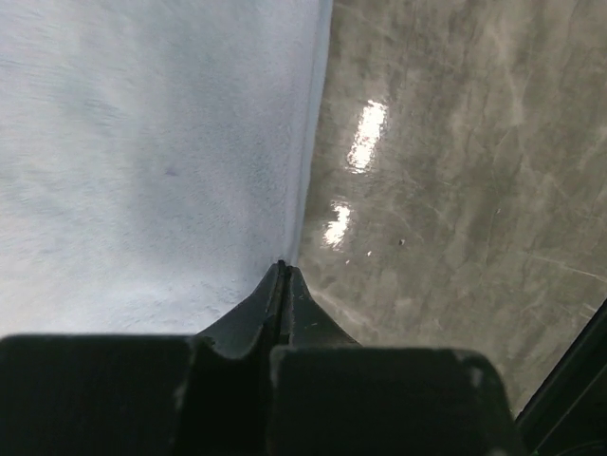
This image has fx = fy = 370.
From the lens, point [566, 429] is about 21.7 cm away.
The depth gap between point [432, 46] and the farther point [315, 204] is 2.5 cm.
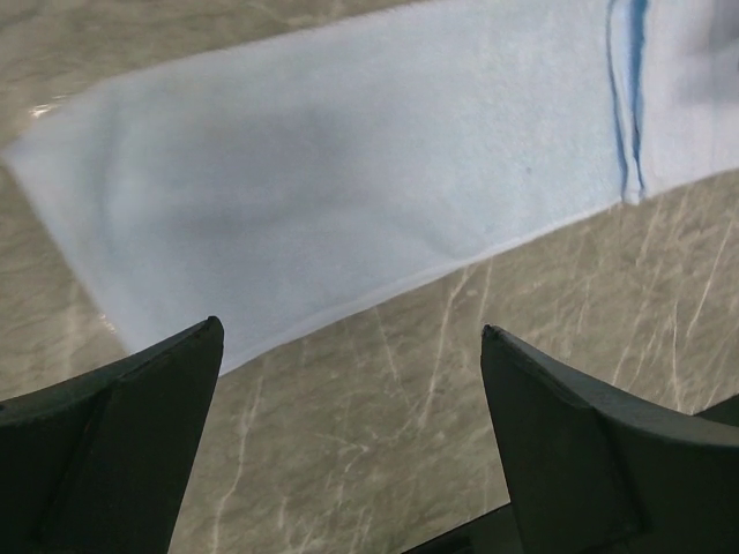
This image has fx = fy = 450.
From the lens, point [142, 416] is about 9.7 cm away.
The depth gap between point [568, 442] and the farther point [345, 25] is 16.3 cm.
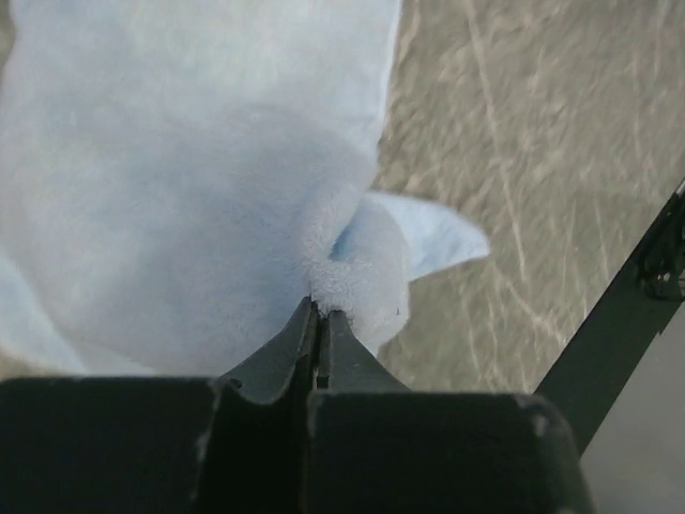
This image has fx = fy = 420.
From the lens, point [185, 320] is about 25.6 cm away.
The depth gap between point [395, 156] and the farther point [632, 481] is 19.5 cm.
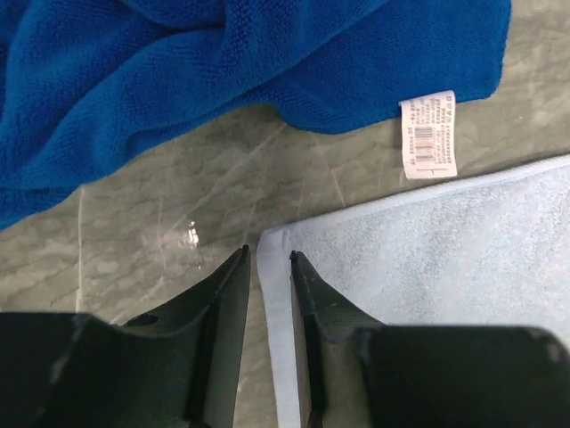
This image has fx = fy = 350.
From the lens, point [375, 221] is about 17.8 cm away.
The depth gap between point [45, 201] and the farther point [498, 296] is 8.5 cm.
